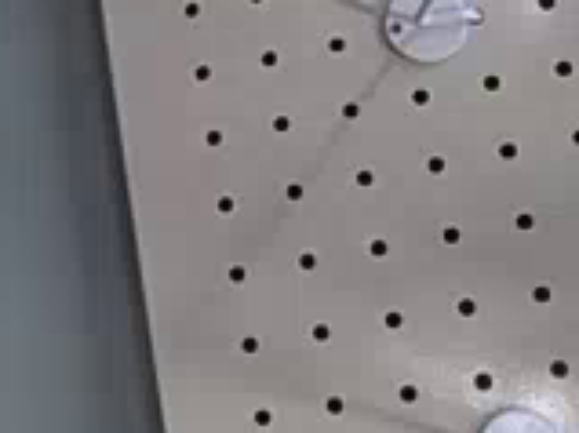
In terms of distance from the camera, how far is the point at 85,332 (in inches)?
13.89

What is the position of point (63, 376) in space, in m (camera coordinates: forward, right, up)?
(0.351, -0.103, -0.073)

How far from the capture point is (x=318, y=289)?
12.71 inches

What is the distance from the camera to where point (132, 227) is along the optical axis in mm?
358

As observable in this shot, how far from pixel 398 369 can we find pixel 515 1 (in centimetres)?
15.8

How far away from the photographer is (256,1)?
338mm

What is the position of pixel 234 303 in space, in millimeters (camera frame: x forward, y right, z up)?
(323, -23, -36)

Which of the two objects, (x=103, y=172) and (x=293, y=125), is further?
(x=103, y=172)

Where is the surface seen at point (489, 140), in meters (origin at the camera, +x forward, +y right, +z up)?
(0.328, 0.080, 0.031)

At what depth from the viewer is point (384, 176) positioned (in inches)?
12.89

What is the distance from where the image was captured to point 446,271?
1.058 ft

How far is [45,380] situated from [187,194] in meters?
0.110

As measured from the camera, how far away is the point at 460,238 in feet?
1.062

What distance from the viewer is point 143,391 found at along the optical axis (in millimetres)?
349

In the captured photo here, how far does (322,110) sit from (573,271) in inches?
4.61

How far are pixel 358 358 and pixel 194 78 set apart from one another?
0.135m

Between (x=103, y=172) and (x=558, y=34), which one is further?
(x=103, y=172)

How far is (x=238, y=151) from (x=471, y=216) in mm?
98

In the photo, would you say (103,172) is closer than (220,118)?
No

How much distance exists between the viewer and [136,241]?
0.357 metres

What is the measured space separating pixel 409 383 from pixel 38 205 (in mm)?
184
